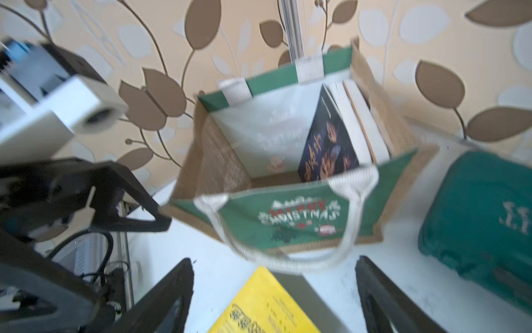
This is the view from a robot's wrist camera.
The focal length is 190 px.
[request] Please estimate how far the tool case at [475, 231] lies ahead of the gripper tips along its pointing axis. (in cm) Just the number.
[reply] 12.7
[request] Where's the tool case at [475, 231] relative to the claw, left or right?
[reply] right
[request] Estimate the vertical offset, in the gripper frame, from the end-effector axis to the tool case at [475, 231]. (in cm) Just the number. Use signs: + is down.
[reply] 10.4
